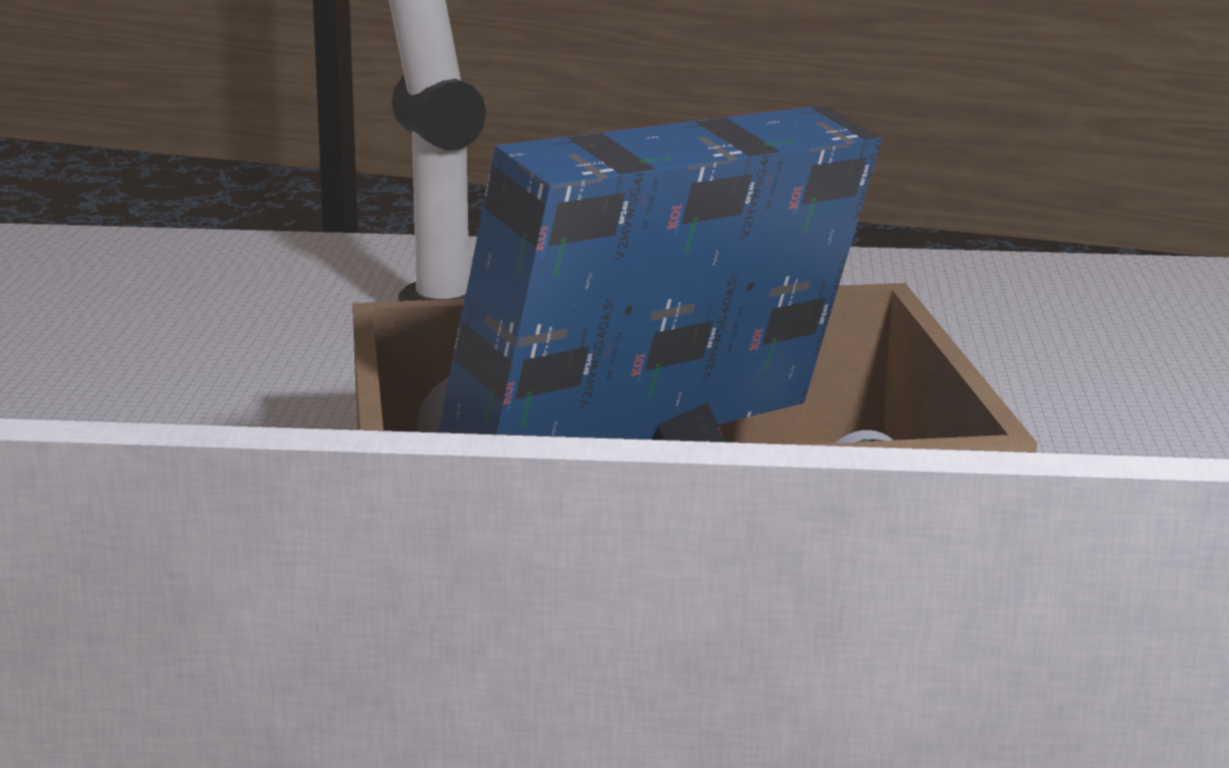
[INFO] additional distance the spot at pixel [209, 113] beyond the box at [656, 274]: 11.5 feet.
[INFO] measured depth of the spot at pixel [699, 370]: 4.4 feet.
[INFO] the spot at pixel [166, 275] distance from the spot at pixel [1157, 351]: 2.9 feet.
